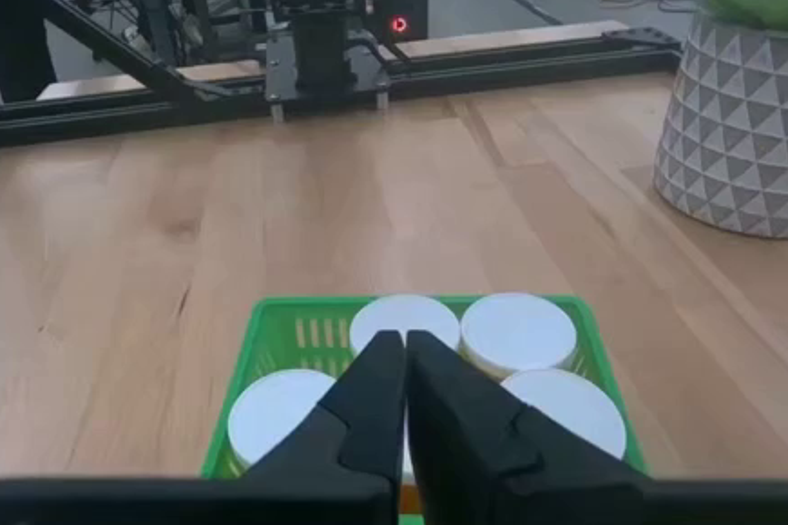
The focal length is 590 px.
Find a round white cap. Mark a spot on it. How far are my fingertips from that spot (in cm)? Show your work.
Where the fingertips would meet: pixel (406, 367), depth ≈ 10.9 cm
Round white cap: pixel (557, 391), depth ≈ 20.6 cm
Forward = object depth − fingertip depth = 20.6 − 10.9 = 9.7 cm
Right of the fingertips ≈ 6.3 cm
Down from the fingertips ≈ 2.5 cm
Distance = √(forward² + right² + down²) = √(9.7² + 6.3² + 2.5²) = 11.8 cm
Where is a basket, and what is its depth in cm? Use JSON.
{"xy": [299, 324], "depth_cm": 28.0}
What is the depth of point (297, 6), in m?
0.541
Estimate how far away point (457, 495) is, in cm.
7.4
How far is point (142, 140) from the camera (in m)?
0.574
